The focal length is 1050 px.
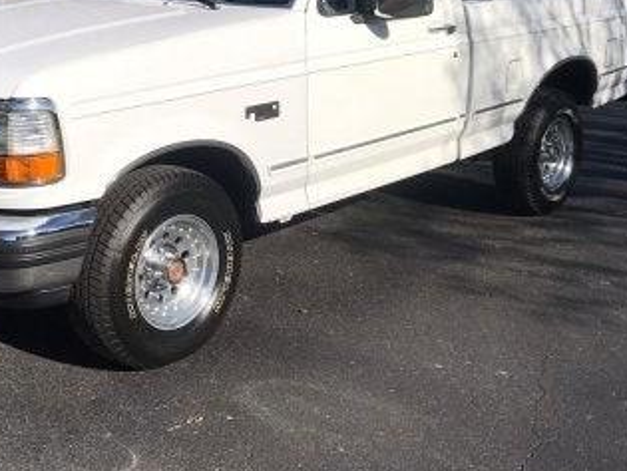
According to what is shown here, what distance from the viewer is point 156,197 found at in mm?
3912

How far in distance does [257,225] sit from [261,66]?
2.45ft

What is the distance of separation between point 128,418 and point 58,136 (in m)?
1.07

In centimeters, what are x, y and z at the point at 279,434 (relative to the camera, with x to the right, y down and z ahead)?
(-12, 70, 378)

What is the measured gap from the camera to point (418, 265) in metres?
5.67

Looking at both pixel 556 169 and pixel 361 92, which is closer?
pixel 361 92

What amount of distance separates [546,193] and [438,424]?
3.03 metres

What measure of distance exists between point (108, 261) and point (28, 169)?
47cm

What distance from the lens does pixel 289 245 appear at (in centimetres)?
593

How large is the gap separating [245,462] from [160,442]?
1.06 ft

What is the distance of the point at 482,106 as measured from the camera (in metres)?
5.81

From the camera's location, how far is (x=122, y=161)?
12.5ft

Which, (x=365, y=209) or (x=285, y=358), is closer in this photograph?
(x=285, y=358)

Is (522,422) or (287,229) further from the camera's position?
(287,229)

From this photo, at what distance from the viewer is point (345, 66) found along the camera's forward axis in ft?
15.5

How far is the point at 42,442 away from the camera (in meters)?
3.67

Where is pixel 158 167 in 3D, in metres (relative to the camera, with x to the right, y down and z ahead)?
(-0.60, -0.26, 4.01)

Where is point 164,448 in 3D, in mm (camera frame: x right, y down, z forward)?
(-515, 728, 3656)

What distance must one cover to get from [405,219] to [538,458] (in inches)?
115

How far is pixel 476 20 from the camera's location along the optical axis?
5.61 m

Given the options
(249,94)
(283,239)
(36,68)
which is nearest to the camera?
(36,68)

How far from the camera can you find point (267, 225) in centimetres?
475

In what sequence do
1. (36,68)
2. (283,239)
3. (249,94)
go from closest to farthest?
1. (36,68)
2. (249,94)
3. (283,239)
